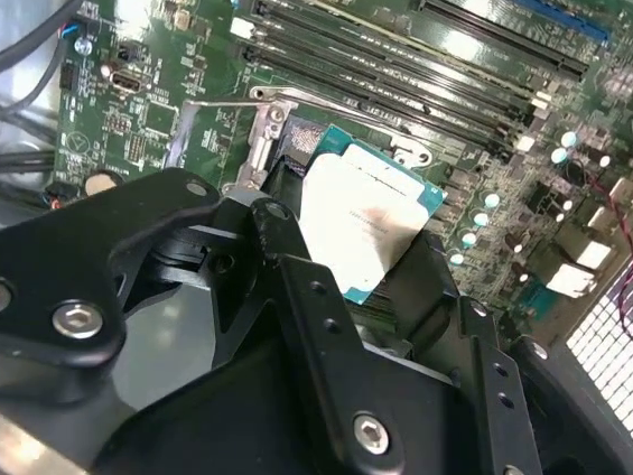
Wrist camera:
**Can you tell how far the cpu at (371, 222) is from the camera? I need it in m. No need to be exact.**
0.15 m, roughly.

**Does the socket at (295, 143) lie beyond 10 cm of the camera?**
Yes

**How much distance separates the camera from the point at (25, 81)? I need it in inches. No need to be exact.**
Around 10 in.

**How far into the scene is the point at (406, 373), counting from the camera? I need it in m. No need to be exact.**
Close to 0.09 m.

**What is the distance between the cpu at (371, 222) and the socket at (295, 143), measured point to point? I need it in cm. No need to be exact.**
They're about 11 cm apart.

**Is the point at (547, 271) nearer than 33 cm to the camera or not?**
Yes

